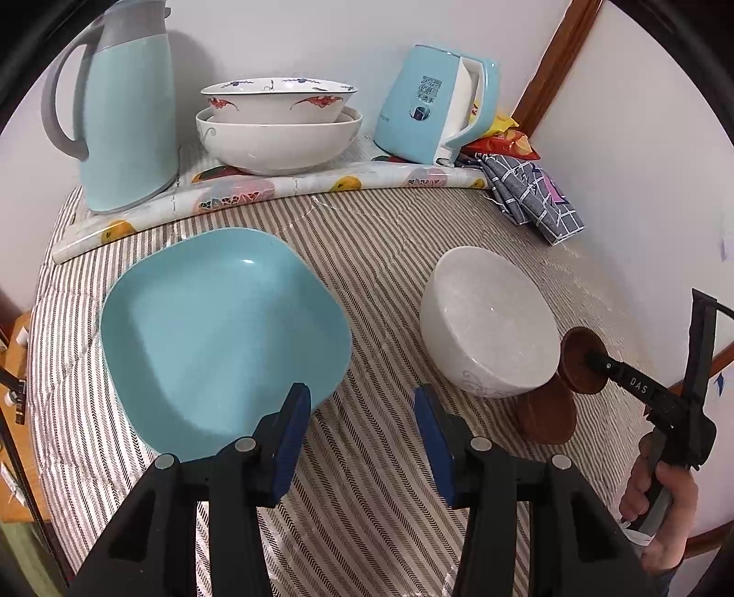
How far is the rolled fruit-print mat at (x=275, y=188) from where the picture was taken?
Approximately 25 cm

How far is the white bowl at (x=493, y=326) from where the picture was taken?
Approximately 21 cm

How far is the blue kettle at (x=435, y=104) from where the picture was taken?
Approximately 30 cm

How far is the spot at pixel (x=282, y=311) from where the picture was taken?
Approximately 18 cm

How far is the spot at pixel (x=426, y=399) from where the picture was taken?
Approximately 10 cm

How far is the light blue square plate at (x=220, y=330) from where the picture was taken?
Approximately 17 cm

